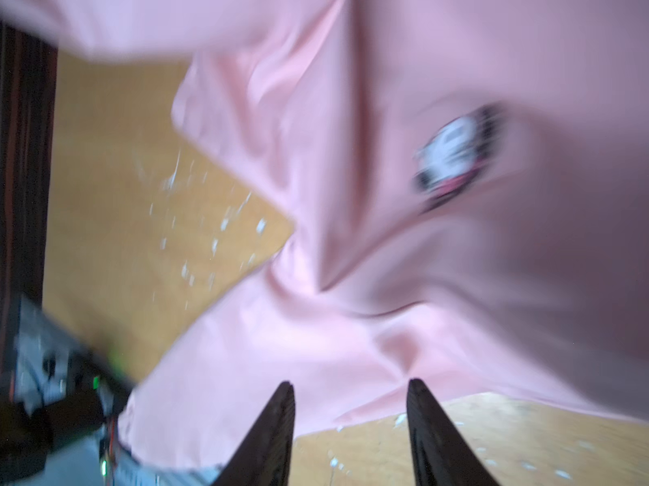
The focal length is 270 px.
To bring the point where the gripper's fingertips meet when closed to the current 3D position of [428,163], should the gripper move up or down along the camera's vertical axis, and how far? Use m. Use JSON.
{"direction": "up", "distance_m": 0.092}

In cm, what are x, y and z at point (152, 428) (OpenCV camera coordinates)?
(-19.1, 19.5, 32.3)

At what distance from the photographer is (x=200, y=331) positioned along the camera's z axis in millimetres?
302

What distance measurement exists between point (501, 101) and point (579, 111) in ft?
0.118

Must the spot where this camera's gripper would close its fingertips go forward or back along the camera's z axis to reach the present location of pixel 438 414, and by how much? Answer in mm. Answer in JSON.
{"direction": "back", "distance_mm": 33}

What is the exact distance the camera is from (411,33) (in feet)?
0.509

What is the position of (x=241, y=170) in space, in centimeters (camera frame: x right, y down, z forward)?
(-7.8, -6.5, 26.9)

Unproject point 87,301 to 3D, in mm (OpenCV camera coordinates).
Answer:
(-363, 84, 452)

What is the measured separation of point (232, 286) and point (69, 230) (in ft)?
1.203

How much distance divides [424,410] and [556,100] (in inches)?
6.17

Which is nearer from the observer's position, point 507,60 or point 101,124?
point 507,60

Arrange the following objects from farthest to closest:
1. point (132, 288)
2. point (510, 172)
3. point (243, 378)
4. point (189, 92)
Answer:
point (132, 288)
point (189, 92)
point (243, 378)
point (510, 172)

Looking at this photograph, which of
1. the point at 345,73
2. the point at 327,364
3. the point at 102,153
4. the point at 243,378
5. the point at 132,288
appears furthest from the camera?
the point at 102,153

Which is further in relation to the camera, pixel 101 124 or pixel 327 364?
pixel 101 124

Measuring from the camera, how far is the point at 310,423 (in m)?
0.232

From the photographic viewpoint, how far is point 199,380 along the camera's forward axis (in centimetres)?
30.4

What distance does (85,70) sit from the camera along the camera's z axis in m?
0.434

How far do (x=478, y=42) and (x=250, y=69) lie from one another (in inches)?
7.41

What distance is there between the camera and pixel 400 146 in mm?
162

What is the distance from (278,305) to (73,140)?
45.0 centimetres

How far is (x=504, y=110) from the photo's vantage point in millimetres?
137

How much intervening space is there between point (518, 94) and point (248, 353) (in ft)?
0.950

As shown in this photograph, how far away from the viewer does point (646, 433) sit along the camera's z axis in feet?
0.451

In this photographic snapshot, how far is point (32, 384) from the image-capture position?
21.02 inches

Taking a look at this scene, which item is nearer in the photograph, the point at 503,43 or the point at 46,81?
the point at 503,43

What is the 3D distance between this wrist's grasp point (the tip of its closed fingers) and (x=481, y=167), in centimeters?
12.3

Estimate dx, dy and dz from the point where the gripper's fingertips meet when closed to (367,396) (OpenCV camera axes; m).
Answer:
(0.026, 0.059, 0.109)
